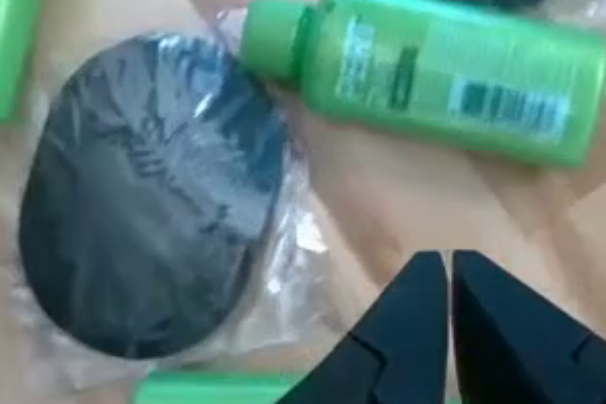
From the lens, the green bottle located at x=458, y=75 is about 7 in away.
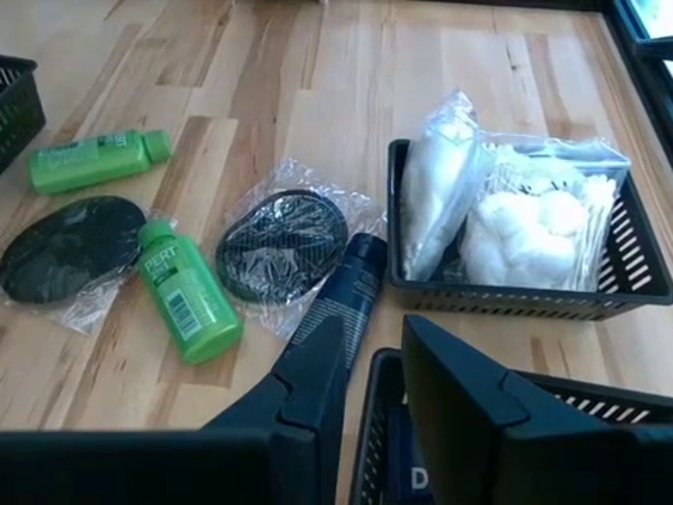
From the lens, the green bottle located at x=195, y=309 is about 10 in away.
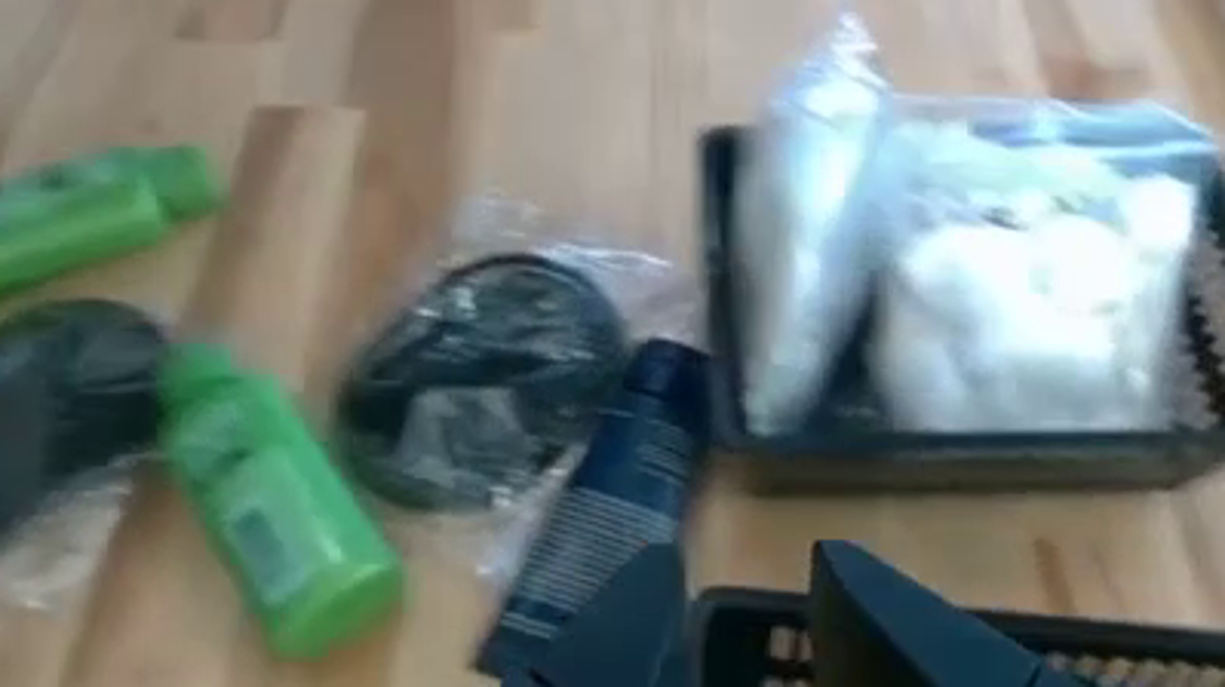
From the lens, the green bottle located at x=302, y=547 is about 10 in away.
